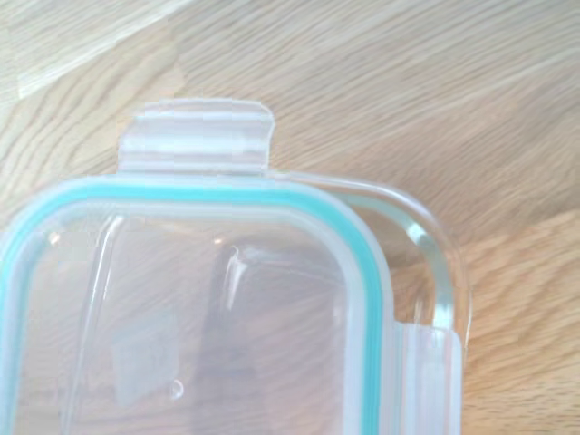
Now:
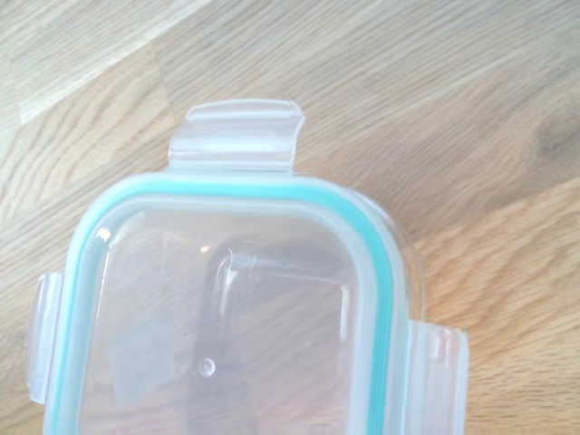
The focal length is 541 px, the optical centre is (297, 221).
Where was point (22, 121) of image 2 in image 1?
[20, 96]
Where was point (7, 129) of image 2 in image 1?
[4, 102]
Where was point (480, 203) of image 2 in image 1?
[527, 211]
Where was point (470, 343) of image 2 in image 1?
[508, 361]
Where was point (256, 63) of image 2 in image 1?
[283, 47]
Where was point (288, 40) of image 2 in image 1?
[320, 23]
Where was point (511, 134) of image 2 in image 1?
[564, 139]
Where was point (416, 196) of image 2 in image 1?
[456, 200]
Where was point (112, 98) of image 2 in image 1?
[122, 75]
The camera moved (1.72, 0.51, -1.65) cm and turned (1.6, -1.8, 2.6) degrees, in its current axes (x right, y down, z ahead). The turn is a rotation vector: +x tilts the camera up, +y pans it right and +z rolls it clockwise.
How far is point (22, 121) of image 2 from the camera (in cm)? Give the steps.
Match in image 1: (20, 96)
Lens distortion: small
Without the rotation = (20, 96) rotated by (-1.6, 1.8, -2.6) degrees = (38, 126)
Disparity in x = 38 - 22 = 16 px
Pixels from centre = 38 - 297 = -259 px
Depth = (focal length · move right - pixels from centre · move ahead) / disparity = (541 · 1.72 - (-259) · (-1.65)) / 16 = (930.52 - 427.35) / 16 = 503.17 / 16 = 31.4 cm
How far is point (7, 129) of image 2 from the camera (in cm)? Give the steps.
Match in image 1: (4, 102)
Lens distortion: small
Without the rotation = (4, 102) rotated by (-1.6, 1.8, -2.6) degrees = (22, 132)
Disparity in x = 22 - 7 = 15 px
Pixels from centre = 22 - 297 = -275 px
Depth = (focal length · move right - pixels from centre · move ahead) / disparity = (541 · 1.72 - (-275) · (-1.65)) / 15 = (930.52 - 453.75) / 15 = 476.77 / 15 = 31.8 cm
